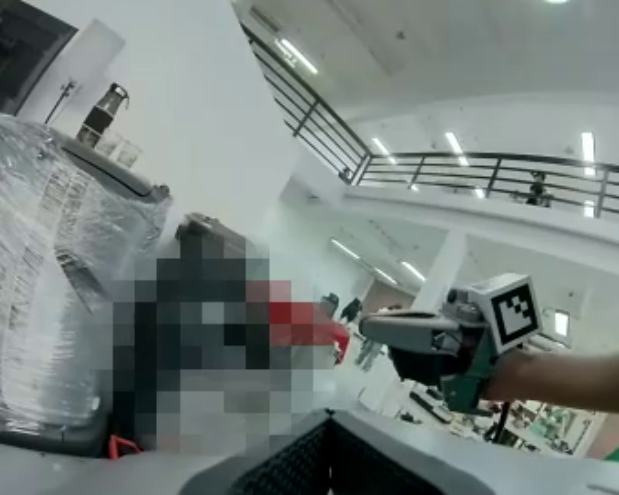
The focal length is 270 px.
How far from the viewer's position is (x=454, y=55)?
415.5 centimetres

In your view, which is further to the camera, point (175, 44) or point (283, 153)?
point (283, 153)

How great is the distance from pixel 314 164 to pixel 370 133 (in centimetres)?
463.4

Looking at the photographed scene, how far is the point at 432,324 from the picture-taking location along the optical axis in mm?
264

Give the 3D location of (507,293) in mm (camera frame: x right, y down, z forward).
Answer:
(201, 44, 236)

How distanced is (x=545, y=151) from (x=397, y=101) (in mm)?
3423

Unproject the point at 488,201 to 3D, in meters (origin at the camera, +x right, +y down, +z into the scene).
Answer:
(2.031, -0.570, 2.764)

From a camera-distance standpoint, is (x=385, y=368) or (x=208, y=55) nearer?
(x=208, y=55)

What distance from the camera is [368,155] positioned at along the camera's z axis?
5147 mm

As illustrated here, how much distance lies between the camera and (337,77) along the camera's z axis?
667.8 centimetres

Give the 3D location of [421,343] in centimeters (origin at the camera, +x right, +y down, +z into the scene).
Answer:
(11.8, 10.0, 26.3)

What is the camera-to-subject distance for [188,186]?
2183mm

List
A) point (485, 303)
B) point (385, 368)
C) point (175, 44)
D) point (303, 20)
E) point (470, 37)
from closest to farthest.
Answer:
point (485, 303)
point (175, 44)
point (385, 368)
point (470, 37)
point (303, 20)

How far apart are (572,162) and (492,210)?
1.233m

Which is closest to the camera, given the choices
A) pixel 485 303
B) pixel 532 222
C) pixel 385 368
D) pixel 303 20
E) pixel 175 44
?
pixel 485 303

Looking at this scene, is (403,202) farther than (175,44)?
Yes

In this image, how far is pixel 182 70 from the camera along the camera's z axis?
1.930m

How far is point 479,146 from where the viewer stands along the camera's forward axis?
5936mm

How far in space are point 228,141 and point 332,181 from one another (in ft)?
8.961

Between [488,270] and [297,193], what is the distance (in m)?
3.933

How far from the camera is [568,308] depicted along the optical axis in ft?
10.571

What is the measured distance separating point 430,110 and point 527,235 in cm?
349.2

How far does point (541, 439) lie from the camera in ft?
5.298
